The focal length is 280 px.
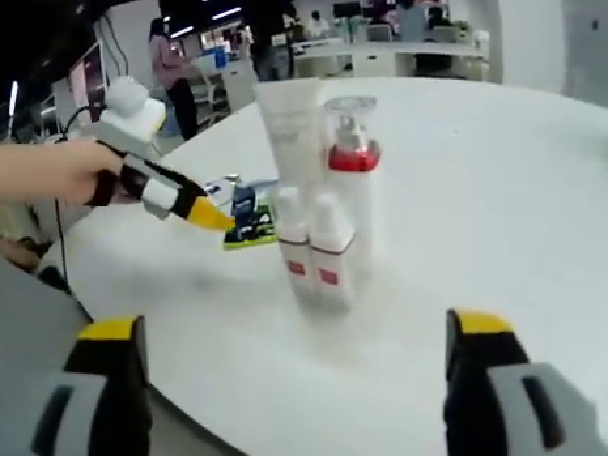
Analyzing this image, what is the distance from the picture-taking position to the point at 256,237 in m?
0.341

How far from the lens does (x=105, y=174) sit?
0.749 feet

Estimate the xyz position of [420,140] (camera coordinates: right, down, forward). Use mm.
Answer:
(225, -163, 473)

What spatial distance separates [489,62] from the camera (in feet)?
6.432

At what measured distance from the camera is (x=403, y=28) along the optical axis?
2962 millimetres

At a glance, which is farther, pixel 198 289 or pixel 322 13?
pixel 322 13

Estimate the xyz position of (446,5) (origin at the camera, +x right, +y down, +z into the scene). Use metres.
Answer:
(2.646, -3.859, 3.183)

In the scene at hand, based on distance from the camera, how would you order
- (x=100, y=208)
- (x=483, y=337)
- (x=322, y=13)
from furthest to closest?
(x=322, y=13), (x=100, y=208), (x=483, y=337)

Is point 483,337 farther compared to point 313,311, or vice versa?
point 313,311

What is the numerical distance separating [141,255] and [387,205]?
0.353m

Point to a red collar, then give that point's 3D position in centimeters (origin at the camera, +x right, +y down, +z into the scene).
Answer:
(353, 158), at (3.7, -5.0, 19.4)

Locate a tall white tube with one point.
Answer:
(290, 131)

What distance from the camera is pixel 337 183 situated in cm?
20.8

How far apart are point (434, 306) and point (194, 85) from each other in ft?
12.566

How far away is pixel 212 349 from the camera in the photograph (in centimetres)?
22.8

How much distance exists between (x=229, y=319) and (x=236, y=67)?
313.7cm

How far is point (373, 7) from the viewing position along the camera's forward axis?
133.63 inches

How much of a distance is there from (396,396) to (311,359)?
3.00 inches

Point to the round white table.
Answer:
[534,222]

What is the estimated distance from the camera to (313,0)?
13.041 ft
